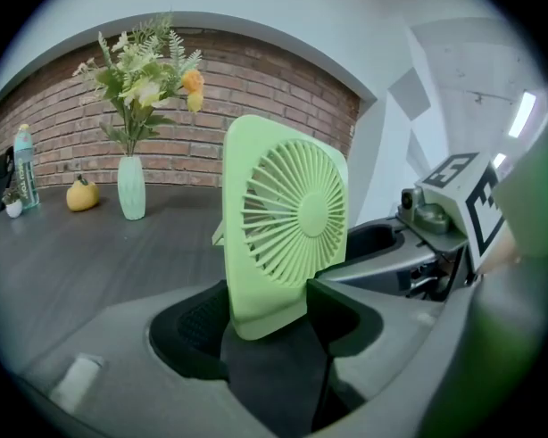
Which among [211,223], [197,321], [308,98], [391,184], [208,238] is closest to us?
[197,321]

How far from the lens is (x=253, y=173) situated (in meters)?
0.10

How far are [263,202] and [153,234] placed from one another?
22.6cm

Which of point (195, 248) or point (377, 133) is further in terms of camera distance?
point (377, 133)

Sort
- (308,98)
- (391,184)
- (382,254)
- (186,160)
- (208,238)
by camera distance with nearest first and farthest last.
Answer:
(382,254), (208,238), (186,160), (308,98), (391,184)

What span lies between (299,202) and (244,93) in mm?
594

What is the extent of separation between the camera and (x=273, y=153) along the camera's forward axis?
0.327 feet

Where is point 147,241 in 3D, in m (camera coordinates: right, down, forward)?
(-0.204, 0.038, 0.169)

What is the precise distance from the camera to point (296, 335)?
0.11 meters

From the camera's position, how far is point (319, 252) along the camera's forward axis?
0.362 feet

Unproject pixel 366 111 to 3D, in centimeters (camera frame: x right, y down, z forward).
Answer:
(56.1, -64.5, 58.2)

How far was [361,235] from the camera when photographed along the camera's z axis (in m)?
0.15

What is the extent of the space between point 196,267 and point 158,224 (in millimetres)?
148

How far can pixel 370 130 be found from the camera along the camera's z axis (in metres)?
0.59

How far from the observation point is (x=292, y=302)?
3.74 inches

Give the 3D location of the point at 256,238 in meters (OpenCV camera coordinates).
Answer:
(-0.013, 0.014, 0.097)

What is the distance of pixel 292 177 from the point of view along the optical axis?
0.11 meters

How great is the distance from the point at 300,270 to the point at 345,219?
0.255 ft

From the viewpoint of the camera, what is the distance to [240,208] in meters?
0.09

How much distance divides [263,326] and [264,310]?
1.4 cm

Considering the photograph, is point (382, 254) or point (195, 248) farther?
point (195, 248)

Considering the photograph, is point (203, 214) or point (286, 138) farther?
point (203, 214)

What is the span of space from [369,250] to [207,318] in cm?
17.5
